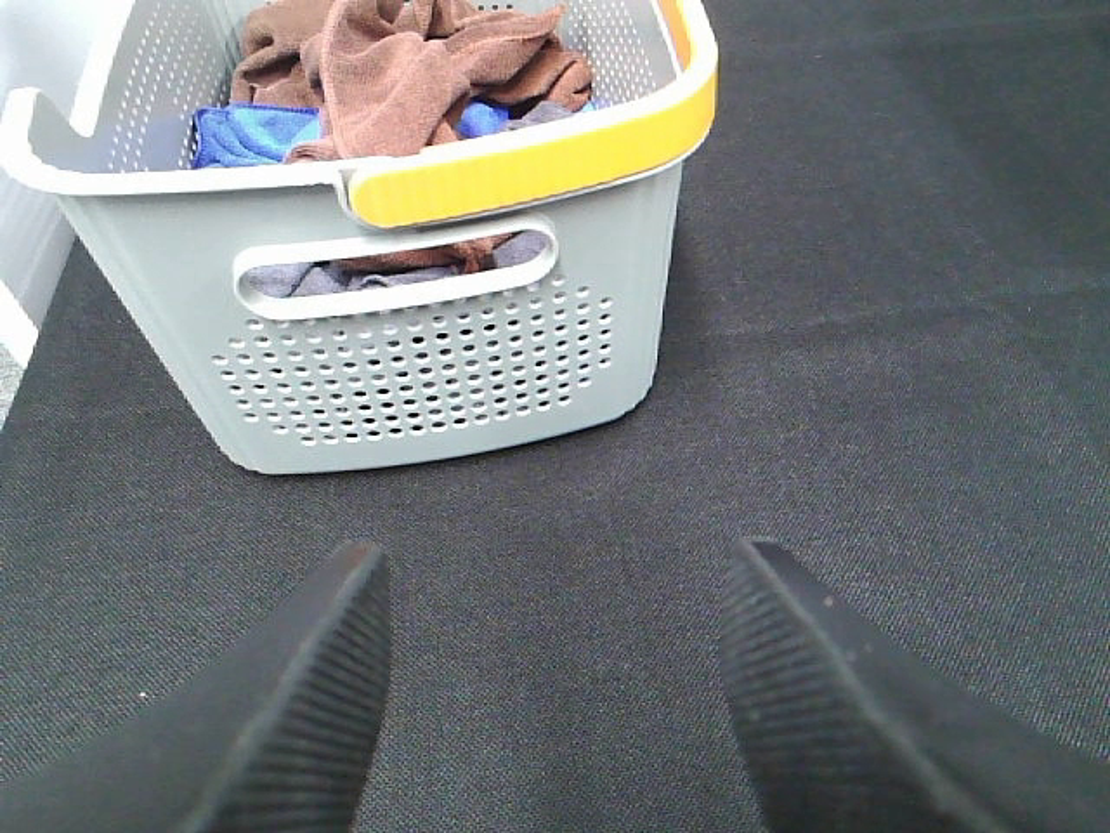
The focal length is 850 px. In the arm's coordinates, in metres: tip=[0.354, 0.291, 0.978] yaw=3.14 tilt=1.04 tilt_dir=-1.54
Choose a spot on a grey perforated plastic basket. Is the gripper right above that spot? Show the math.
Grey perforated plastic basket: at (436, 384)
Going straight down, the gripper lands: below the image
Error right in the image ~ -0.056 m
Error up in the image ~ 0.186 m
Image right, in the arm's axes = (cos(yaw), sin(yaw)) = (cos(3.14), sin(3.14)) = (-1.000, 0.002)
Image up, in the arm's axes = (-sin(yaw), cos(yaw)) = (-0.002, -1.000)
Move = error right * image right + error up * image up = -0.056 * (-1.000, 0.002) + 0.186 * (-0.002, -1.000) = (0.056, -0.186) m
Target = tip + move = (0.354, 0.291) + (0.056, -0.186) = (0.410, 0.105) m
Distance to move = sqrt(0.056**2 + (-0.186)**2) = 0.194 m
Lined up (within 0.02 m)? 0.194 >= 0.02, so no
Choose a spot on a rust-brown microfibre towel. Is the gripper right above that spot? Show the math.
Rust-brown microfibre towel: at (436, 89)
Going straight down, the gripper lands: below the image
Error right in the image ~ -0.063 m
Error up in the image ~ 0.336 m
Image right, in the arm's axes = (cos(yaw), sin(yaw)) = (cos(3.14), sin(3.14)) = (-1.000, 0.002)
Image up, in the arm's axes = (-sin(yaw), cos(yaw)) = (-0.002, -1.000)
Move = error right * image right + error up * image up = -0.063 * (-1.000, 0.002) + 0.336 * (-0.002, -1.000) = (0.062, -0.336) m
Target = tip + move = (0.354, 0.291) + (0.062, -0.336) = (0.416, -0.045) m
Distance to move = sqrt(0.062**2 + (-0.336)**2) = 0.342 m
Lined up (within 0.02 m)? 0.342 >= 0.02, so no
